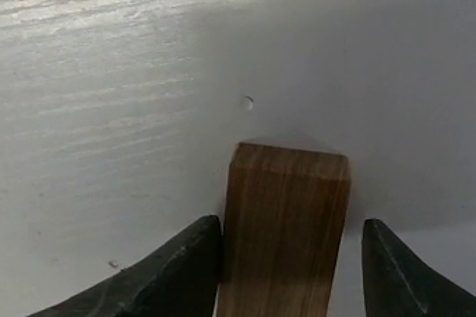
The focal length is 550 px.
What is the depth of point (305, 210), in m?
0.14
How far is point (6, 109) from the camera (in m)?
0.14
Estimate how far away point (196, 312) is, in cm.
12.2
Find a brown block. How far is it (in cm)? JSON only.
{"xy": [288, 194], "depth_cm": 13.4}
